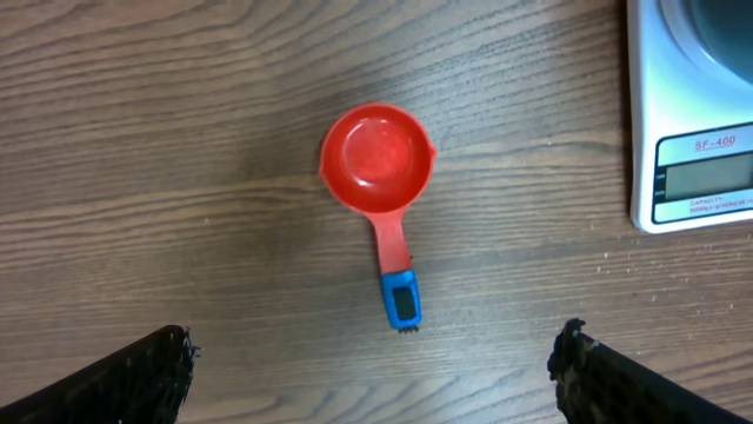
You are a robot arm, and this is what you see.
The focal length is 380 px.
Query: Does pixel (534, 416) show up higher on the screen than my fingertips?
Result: No.
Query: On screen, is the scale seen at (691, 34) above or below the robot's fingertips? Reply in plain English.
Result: The scale seen at (691, 34) appears above the robot's fingertips in the picture.
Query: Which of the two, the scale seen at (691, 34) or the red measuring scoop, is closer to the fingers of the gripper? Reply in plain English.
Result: The hand is nearer to either the scale or the red measuring scoop, and that one is the red measuring scoop.
